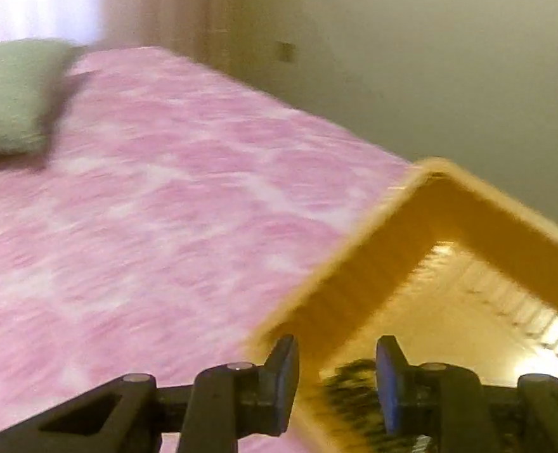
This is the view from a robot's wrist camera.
Give me the range from the camera to point x=471, y=277.
A. 0.34 m B. 0.62 m
A. 0.34 m
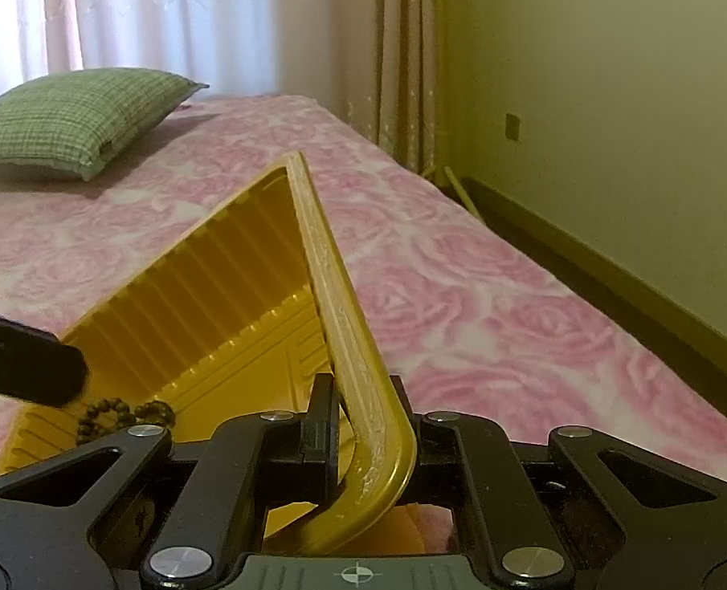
Give me the range from the camera to point x=501, y=486.
A. 0.02 m B. 0.07 m C. 0.05 m D. 0.03 m
B. 0.07 m
